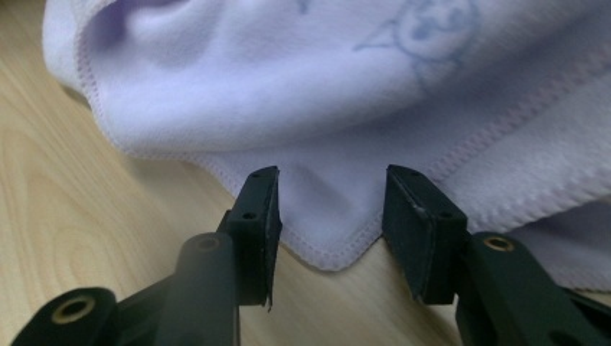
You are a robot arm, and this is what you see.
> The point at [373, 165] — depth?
~0.100 meters.
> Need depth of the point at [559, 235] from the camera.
~0.086 meters.
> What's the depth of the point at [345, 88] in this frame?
~0.091 meters.
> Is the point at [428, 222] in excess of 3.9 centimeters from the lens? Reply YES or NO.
YES.
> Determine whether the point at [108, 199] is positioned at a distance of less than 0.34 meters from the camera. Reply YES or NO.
YES.
